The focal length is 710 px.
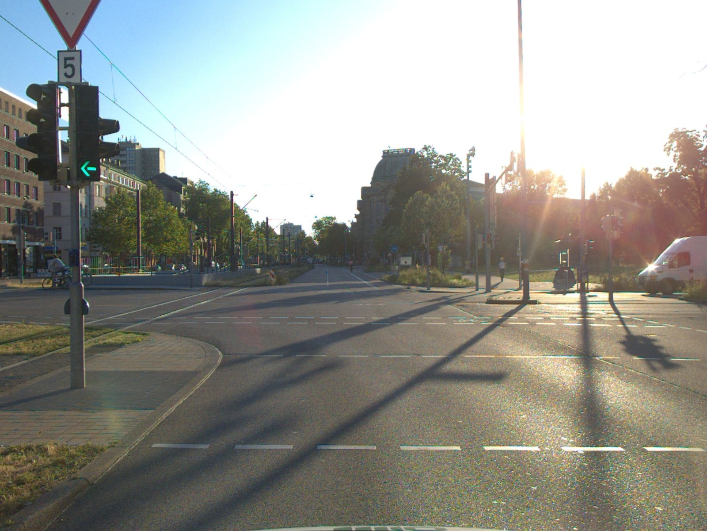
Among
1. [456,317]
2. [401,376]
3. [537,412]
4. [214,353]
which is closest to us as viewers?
[537,412]

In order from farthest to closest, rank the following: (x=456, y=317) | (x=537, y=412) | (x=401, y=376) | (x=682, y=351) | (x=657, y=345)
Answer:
(x=456, y=317), (x=657, y=345), (x=682, y=351), (x=401, y=376), (x=537, y=412)

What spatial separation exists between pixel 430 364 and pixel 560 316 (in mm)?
10424

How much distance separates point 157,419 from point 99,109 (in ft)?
12.0

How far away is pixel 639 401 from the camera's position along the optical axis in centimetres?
812

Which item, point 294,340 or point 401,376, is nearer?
point 401,376

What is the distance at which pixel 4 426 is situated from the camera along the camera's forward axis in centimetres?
661

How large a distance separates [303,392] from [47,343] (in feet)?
24.6

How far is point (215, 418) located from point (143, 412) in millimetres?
767

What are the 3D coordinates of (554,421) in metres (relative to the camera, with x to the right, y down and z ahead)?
(1.99, 1.46, 7.06)

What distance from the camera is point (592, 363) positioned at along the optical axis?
1117 centimetres

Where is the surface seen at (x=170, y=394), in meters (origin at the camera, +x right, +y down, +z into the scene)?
(-2.11, 1.42, 8.26)

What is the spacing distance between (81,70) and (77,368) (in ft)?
13.4

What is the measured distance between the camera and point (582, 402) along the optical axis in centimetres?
793

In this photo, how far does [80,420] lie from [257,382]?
2610 mm

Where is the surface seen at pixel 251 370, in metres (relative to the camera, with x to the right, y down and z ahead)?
(-1.46, 1.42, 10.16)

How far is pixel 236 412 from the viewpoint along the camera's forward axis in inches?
285

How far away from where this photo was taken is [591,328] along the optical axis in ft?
55.3

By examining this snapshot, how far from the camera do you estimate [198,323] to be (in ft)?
58.5

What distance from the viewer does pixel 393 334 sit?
15259 mm

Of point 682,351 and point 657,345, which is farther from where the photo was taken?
point 657,345

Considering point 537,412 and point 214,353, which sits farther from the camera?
point 214,353

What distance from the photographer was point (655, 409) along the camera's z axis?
7625 mm
